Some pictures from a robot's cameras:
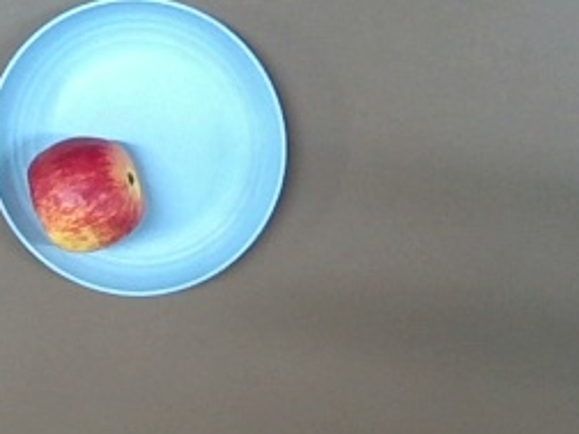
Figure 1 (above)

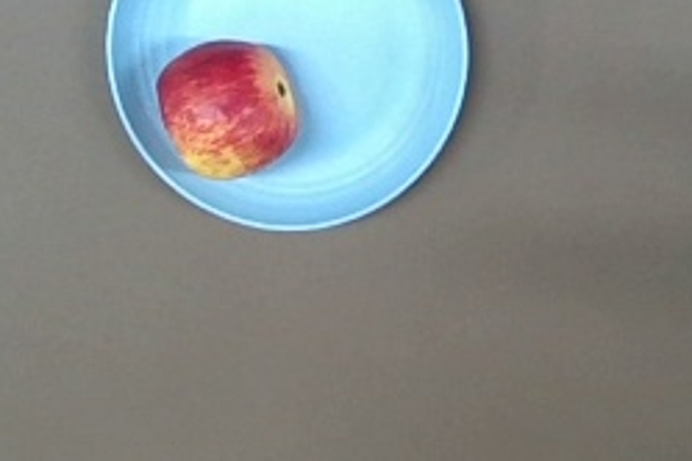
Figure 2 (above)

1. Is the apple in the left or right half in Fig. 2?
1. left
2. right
1
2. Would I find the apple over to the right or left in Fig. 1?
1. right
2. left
2
